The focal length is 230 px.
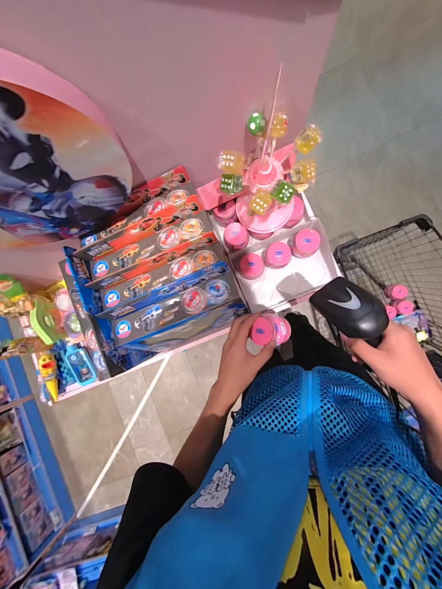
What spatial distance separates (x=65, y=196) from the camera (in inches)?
13.15

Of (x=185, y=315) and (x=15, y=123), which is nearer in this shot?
(x=15, y=123)

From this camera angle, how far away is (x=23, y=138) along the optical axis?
23.4 cm

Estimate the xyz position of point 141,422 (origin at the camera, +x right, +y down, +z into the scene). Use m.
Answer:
(-0.555, 0.900, 1.637)

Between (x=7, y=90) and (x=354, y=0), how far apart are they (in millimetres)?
2245

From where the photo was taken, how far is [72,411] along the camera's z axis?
1674 mm

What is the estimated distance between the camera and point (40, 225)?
0.37 meters

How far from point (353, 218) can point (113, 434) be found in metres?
2.18

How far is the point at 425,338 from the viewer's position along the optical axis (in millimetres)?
1017

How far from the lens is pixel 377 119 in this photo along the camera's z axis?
4.813 feet

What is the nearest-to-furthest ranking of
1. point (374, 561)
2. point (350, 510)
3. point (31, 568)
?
point (374, 561)
point (350, 510)
point (31, 568)

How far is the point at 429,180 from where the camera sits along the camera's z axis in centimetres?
139.7

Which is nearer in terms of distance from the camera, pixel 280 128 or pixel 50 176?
pixel 50 176

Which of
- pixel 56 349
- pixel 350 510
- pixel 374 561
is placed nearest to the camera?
pixel 374 561

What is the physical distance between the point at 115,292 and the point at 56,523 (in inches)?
81.48

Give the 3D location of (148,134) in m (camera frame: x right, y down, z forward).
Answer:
(-0.106, -0.233, 0.340)

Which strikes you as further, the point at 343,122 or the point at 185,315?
the point at 343,122

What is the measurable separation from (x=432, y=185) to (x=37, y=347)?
6.830 ft

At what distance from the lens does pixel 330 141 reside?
147.5 cm

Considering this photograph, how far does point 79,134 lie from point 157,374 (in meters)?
1.57

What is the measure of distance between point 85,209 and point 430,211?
184.4 centimetres

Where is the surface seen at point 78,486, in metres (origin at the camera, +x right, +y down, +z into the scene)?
(-1.028, 1.382, 1.683)

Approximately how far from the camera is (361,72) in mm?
1560
